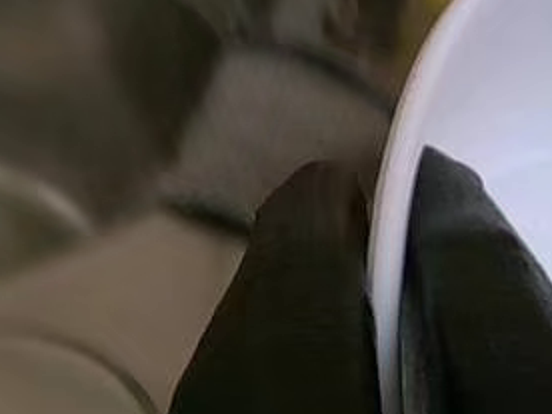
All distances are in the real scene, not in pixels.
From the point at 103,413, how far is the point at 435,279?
0.105 metres

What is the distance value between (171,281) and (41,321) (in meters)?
0.033

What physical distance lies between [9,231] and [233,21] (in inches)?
7.30

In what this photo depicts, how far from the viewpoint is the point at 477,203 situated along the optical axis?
0.077 m

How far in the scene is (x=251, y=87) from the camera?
0.286 meters

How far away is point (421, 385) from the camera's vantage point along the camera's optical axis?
0.069 metres

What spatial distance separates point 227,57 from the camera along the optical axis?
0.306m

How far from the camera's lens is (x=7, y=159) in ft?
1.493

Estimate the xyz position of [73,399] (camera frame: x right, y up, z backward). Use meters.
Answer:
(-0.039, -0.036, -0.160)

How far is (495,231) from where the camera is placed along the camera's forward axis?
7.3 centimetres

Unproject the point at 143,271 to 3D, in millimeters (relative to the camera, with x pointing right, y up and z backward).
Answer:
(-32, -15, -200)

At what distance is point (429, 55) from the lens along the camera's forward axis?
0.084m

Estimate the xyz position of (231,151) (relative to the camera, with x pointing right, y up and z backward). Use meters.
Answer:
(-0.014, 0.018, -0.250)

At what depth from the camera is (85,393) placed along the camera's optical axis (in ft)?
0.530

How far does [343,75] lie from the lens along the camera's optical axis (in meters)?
0.304
